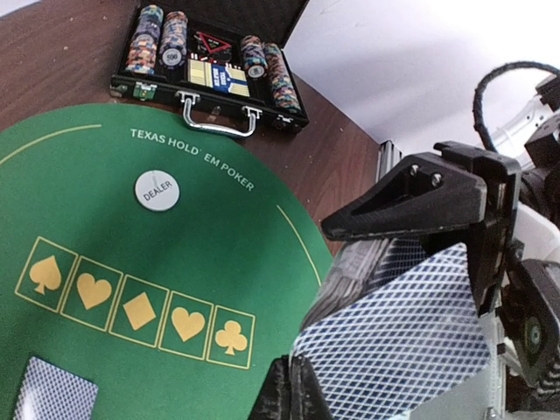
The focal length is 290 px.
pixel column 501, row 205 camera depth (millimeters): 125
nearer to lens (pixel column 131, row 206 / pixel column 200, row 102): pixel column 131, row 206
pixel column 309, row 17 depth value (millimeters): 511
pixel column 501, row 205–pixel column 363, row 382 distance (millimeters): 111
distance between pixel column 179, row 76 and pixel column 200, row 102 (millimeters): 59
measured depth of pixel column 351, row 166 (millimeters): 518
pixel column 363, row 382 depth (millimeters): 100
range to pixel column 179, row 76 (millimeters): 360
